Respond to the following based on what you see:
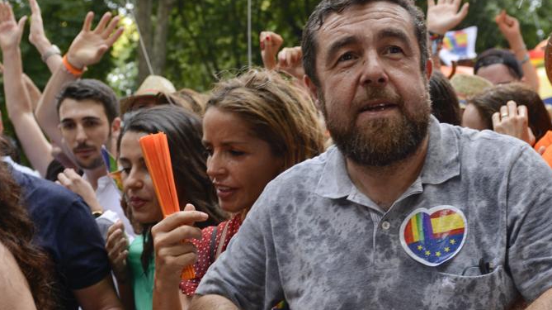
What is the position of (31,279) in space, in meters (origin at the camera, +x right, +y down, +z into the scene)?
(-0.72, 0.37, 2.68)

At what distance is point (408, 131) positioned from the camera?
2.18 meters

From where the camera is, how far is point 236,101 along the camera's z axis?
10.2ft

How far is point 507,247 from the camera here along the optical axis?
1996 millimetres

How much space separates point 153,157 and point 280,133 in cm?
72

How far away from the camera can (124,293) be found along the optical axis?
3444 mm

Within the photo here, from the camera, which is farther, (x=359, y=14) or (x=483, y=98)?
(x=483, y=98)

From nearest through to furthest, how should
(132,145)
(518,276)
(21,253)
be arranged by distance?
(518,276)
(21,253)
(132,145)

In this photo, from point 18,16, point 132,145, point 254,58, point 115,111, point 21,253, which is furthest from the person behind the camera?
point 254,58

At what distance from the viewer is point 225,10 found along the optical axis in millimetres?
19605

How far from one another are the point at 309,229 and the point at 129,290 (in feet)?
4.76

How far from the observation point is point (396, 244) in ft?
6.75

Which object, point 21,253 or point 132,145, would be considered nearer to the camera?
point 21,253

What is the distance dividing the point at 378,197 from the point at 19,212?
119cm

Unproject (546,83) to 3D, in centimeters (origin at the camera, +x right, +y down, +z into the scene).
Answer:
(277, -74, 909)

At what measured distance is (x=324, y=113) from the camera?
2377 millimetres

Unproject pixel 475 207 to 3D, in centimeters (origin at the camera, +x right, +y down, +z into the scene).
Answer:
(46, 12, 204)

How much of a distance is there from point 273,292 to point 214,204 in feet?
4.22

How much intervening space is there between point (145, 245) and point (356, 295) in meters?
1.42

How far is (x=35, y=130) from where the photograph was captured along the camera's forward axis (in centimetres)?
549

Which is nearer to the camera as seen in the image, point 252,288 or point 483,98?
point 252,288

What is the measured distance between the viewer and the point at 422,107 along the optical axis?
2.25m

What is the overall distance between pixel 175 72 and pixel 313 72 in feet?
57.2
